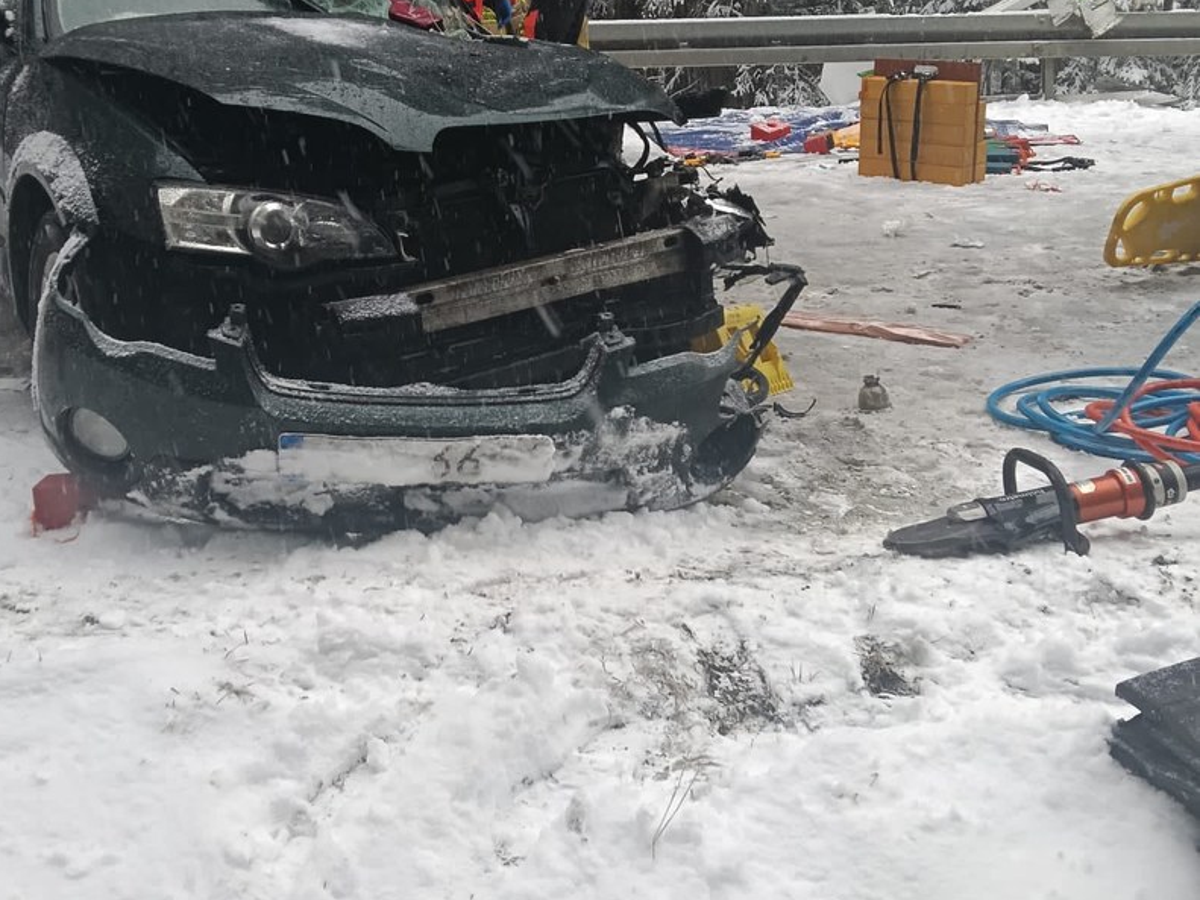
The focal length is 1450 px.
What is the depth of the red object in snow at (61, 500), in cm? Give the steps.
Opposite edges: (30, 504), (93, 504)
Actual span ≈ 16.4 cm
Apparent span = 93 - 30 = 63 px
Depth = focal length * actual span / apparent span = 1450 * 16.4 / 63 = 377.5 cm
